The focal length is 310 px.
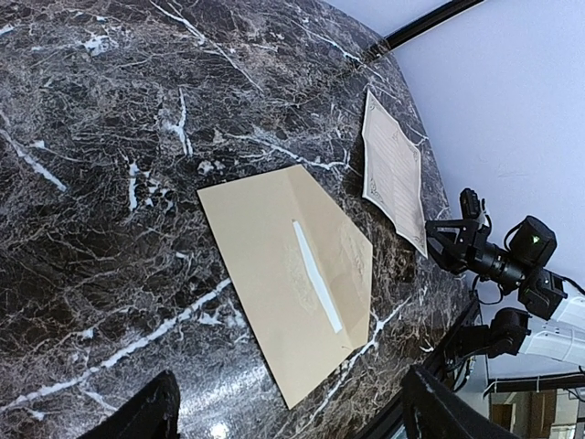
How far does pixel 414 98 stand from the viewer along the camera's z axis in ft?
2.522

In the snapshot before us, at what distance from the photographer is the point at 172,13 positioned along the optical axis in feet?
0.915

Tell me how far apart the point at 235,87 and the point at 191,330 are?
9.68 inches

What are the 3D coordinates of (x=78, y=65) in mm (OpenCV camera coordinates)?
(-174, -131, 203)

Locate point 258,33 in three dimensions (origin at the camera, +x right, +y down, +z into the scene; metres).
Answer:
(-0.035, -0.248, 0.365)

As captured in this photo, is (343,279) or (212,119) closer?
(212,119)

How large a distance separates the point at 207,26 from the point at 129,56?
4.50 inches

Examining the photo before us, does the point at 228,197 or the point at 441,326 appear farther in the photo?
the point at 441,326

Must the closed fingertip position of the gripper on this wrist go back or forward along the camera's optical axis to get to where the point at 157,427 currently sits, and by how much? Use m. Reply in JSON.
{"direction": "back", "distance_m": 0.018}

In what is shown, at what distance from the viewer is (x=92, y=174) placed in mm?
201

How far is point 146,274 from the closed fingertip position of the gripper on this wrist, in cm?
16.0

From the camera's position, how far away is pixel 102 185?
0.672 feet

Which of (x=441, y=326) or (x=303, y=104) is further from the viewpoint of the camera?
(x=441, y=326)

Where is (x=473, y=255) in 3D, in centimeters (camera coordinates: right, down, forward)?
(29.3, 5.4, 42.7)

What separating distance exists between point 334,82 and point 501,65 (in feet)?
1.647

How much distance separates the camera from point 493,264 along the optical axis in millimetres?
417

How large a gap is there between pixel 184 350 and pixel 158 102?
209 mm

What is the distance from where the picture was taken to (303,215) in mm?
328

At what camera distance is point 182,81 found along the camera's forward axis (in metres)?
0.271

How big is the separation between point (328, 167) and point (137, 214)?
0.244m

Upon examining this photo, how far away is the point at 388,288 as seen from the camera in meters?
0.414

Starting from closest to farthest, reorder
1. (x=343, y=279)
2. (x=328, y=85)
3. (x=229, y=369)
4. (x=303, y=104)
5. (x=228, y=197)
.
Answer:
(x=229, y=369), (x=228, y=197), (x=343, y=279), (x=303, y=104), (x=328, y=85)

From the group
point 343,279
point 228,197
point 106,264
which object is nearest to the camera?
point 106,264

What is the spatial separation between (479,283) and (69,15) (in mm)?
942

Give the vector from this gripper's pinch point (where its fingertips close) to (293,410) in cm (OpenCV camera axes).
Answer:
(0.6, 12.9, 17.3)

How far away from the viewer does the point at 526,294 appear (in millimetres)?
393

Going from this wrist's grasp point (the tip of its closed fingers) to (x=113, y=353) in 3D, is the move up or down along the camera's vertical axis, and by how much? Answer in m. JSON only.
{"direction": "down", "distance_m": 0.038}
